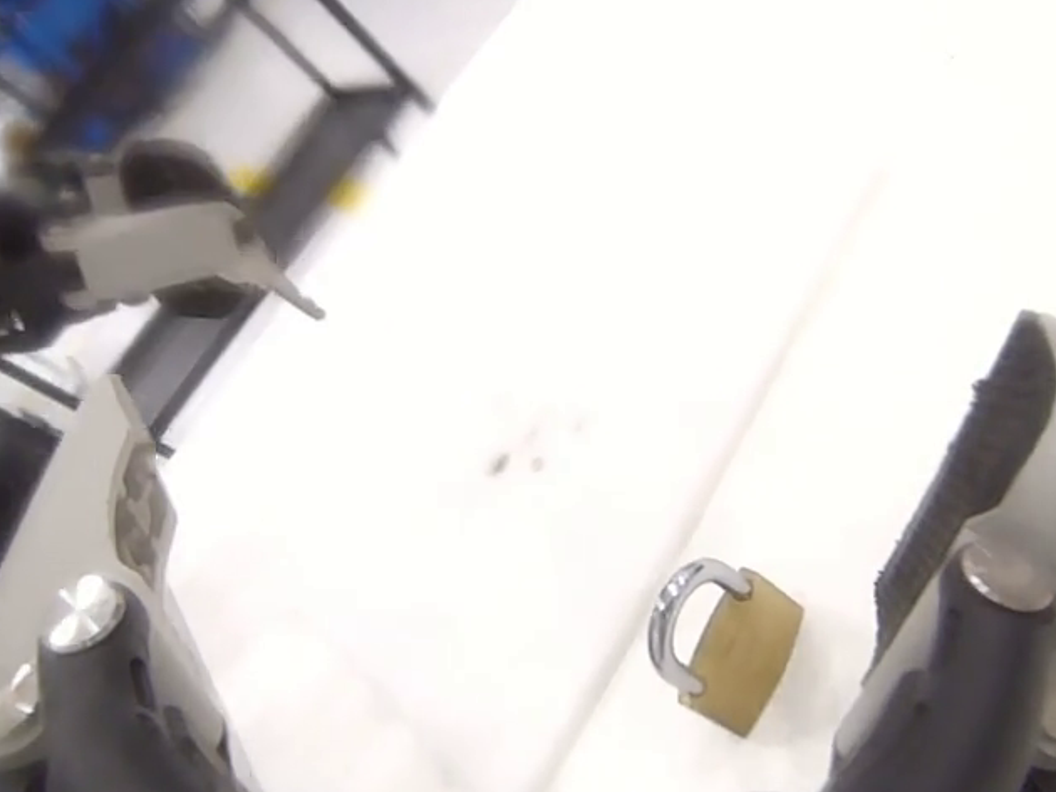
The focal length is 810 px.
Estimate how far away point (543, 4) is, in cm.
66.0
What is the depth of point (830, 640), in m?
0.25
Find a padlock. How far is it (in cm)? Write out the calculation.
Position in the image: (733, 646)
Endpoints: (682, 705), (755, 572)
Apparent size = √((755 - 682)² + (705 - 572)²) = 152 px
Actual size ≈ 4.5 cm
Distance = focal length · actual size / apparent size = 810 · 4.5 / 152 = 24.0 cm
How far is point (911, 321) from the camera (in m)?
0.29
